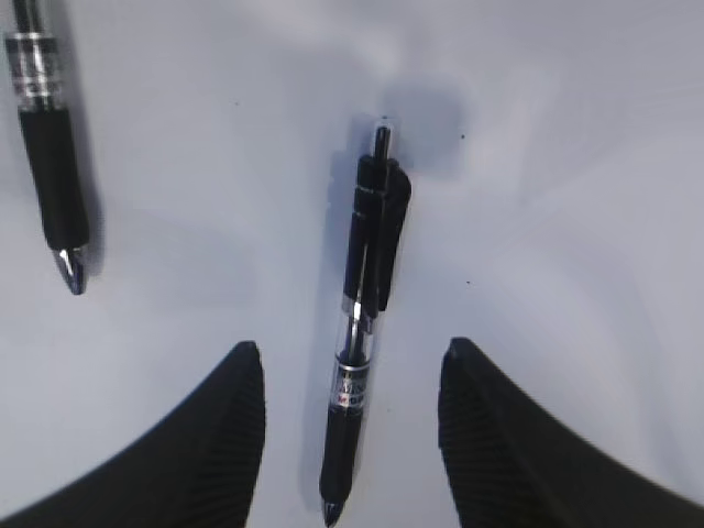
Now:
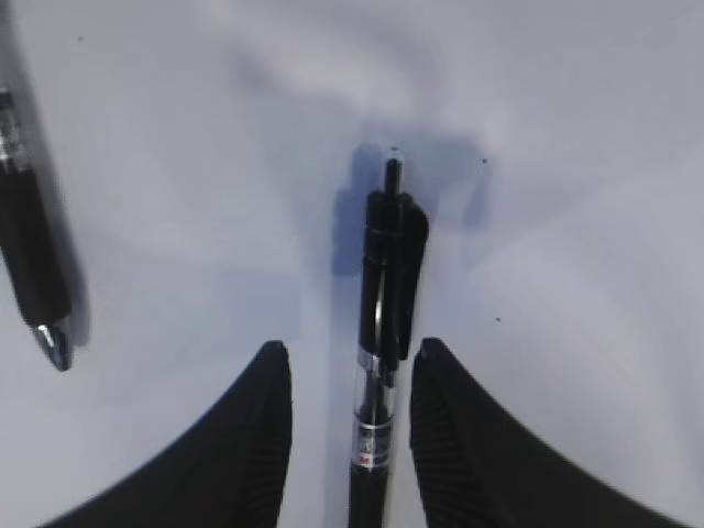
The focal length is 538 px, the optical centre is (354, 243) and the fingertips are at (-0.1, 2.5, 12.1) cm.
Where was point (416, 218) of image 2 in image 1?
[400, 181]
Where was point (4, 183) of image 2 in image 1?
[43, 118]
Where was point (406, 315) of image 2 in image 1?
[386, 269]
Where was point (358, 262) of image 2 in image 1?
[348, 217]
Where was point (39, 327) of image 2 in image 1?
[60, 252]
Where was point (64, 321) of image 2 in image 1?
[83, 251]
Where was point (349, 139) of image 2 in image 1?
[346, 102]
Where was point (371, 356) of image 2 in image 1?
[353, 303]
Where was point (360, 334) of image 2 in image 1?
[345, 283]
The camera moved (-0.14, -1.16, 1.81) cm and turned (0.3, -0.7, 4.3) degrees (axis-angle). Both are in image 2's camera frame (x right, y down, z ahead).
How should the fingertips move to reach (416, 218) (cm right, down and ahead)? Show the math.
Match in image 1: (400, 181)
Lens distortion: small
With the camera's turn undone = (400, 181) rotated by (-0.3, 0.7, -4.3) degrees = (402, 180)
Shift in y = 180 - 218 = -38 px
Pixels from centre = 180 - 243 = -63 px
Depth = (focal length * move down - pixels from centre * move ahead) / shift = (538 * (-1.16) - (-63) * 1.81) / (-38) = (-624.08 - (-114.03)) / (-38) = -510.05 / (-38) = 13.4 cm
Right of the camera = (x - centre x) * depth / focal length = (416 - 354) * 13.4 / 538 = 1.5 cm
Down from the camera = (y - centre y) * depth / focal length = (218 - 243) * 13.4 / 538 = -0.6 cm
Offset = (right, down, depth) - fingertips = (1.5, -0.6, 13.4) - (-0.1, 2.5, 12.1) = (1.6, -3.1, 1.3) cm
Between the fingers? no
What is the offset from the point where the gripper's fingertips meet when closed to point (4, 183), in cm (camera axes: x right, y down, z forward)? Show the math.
Match in image 1: (43, 118)
Lens distortion: small
With the camera's turn undone = (43, 118) rotated by (-0.3, 0.7, -4.3) degrees = (44, 145)
Shift in x = 44 - 4 = 40 px
Pixels from centre = 44 - 354 = -310 px
Depth = (focal length * move right - pixels from centre * move ahead) / shift = (538 * (-0.14) - (-310) * 1.81) / 40 = (-75.32 - (-561.1)) / 40 = 485.78 / 40 = 12.1 cm
Right of the camera = (x - centre x) * depth / focal length = (4 - 354) * 12.1 / 538 = -7.9 cm
Down from the camera = (y - centre y) * depth / focal length = (183 - 243) * 12.1 / 538 = -1.3 cm
Offset = (right, down, depth) - fingertips = (-7.9, -1.3, 12.1) - (-0.1, 2.5, 12.1) = (-7.8, -3.8, 0.0) cm
Between the fingers? no
